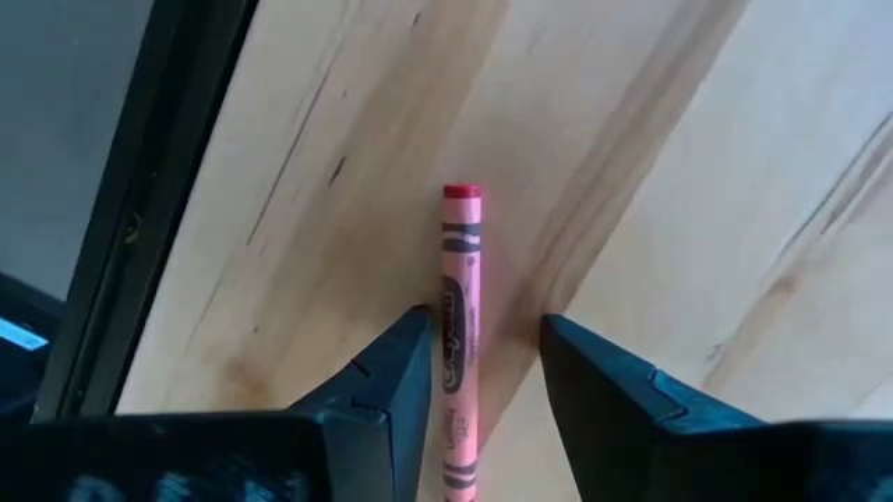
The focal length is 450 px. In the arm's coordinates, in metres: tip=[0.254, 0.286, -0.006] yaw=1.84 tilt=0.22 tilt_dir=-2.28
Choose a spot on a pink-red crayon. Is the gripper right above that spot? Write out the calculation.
Pink-red crayon: at (461, 280)
Spot straight below the gripper: (499, 327)
Offset right in the image: about -0.009 m
Offset up in the image: about 0.014 m
Image right, in the arm's axes = (cos(yaw), sin(yaw)) = (cos(1.84), sin(1.84)) = (-0.266, 0.964)
Image up, in the arm's axes = (-sin(yaw), cos(yaw)) = (-0.964, -0.266)
Move = offset right * image right + offset up * image up = -0.009 * (-0.266, 0.964) + 0.014 * (-0.964, -0.266) = (-0.011, -0.012) m
Goal = tip + move = (0.254, 0.286) + (-0.011, -0.012) = (0.243, 0.274) m
Distance to move = sqrt((-0.011)^2 + (-0.012)^2) = 0.016 m
Lined up (within 0.02 m)? 0.016 < 0.02, so yes
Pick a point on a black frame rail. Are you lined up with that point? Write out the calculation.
Black frame rail: at (154, 208)
Spot straight below the gripper: (499, 327)
Offset right in the image: about -0.085 m
Offset up in the image: about 0.029 m
Image right, in the arm's axes = (cos(yaw), sin(yaw)) = (cos(1.84), sin(1.84)) = (-0.266, 0.964)
Image up, in the arm's axes = (-sin(yaw), cos(yaw)) = (-0.964, -0.266)
Move = offset right * image right + offset up * image up = -0.085 * (-0.266, 0.964) + 0.029 * (-0.964, -0.266) = (-0.005, -0.090) m
Goal = tip + move = (0.254, 0.286) + (-0.005, -0.090) = (0.249, 0.196) m
Distance to move = sqrt((-0.005)^2 + (-0.090)^2) = 0.090 m
Lined up (within 0.02 m)? 0.090 >= 0.02, so no
